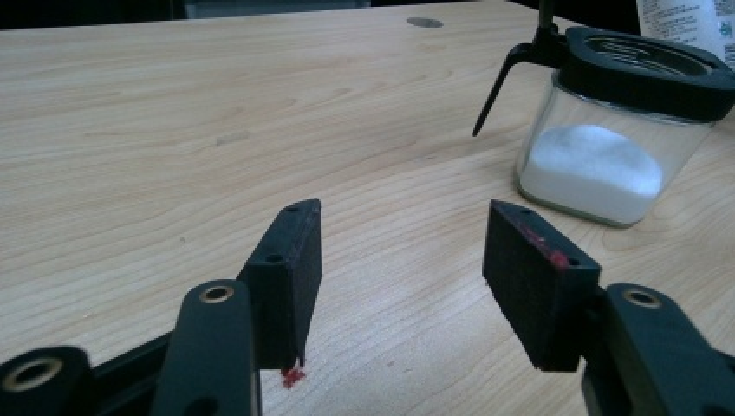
What distance separates point 642,54 from the camera (millimetres)? Roughly is fine. Reply in plain English. Answer: It's 207 mm away.
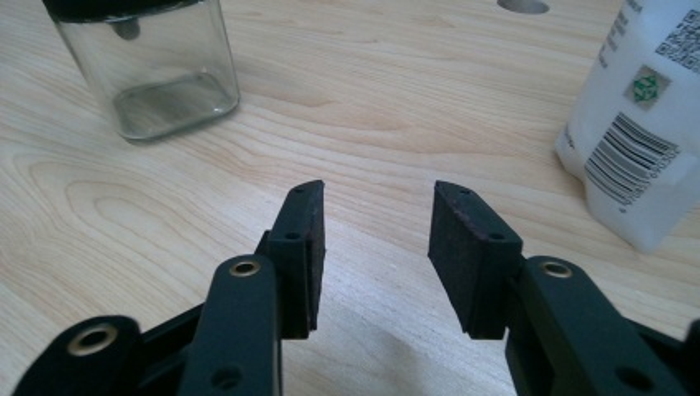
What distance separates point 342,228 from the camera (millimetres)? Roughly is fine. Reply in plain English. Answer: It's 158 mm away.
